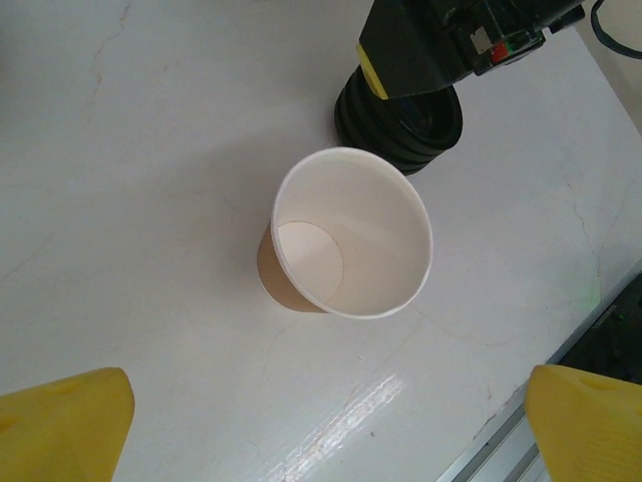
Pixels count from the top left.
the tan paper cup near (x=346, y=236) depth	27.4 centimetres
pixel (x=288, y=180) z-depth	18.6 centimetres
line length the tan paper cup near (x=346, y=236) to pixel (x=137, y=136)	15.3 centimetres
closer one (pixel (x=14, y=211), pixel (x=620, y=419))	Pixel (x=620, y=419)
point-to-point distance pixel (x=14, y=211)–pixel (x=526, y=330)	38.1 centimetres
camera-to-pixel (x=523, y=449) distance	30.4 centimetres
